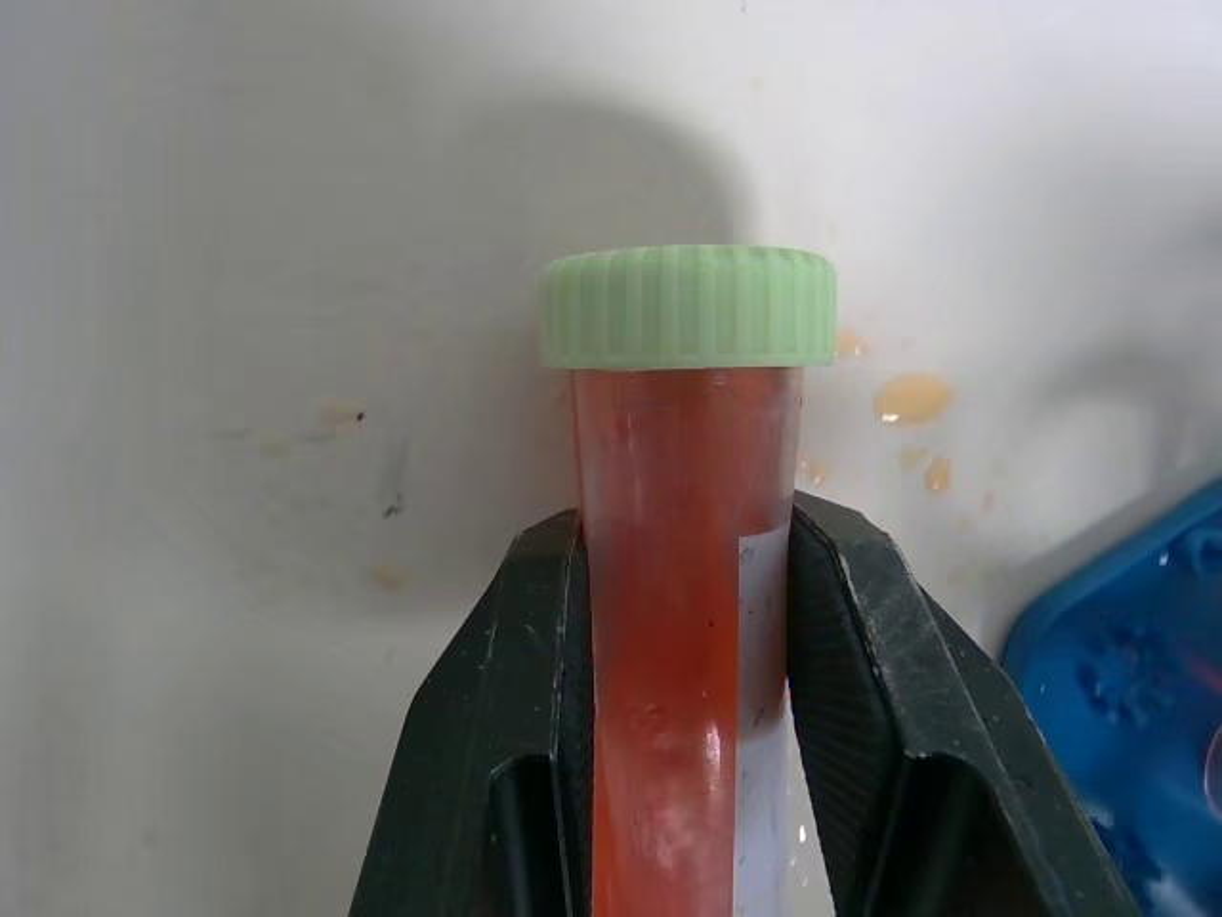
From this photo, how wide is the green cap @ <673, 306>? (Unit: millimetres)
12 mm.
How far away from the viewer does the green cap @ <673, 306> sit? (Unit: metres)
0.074 m.
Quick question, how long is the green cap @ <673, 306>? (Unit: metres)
0.032 m.
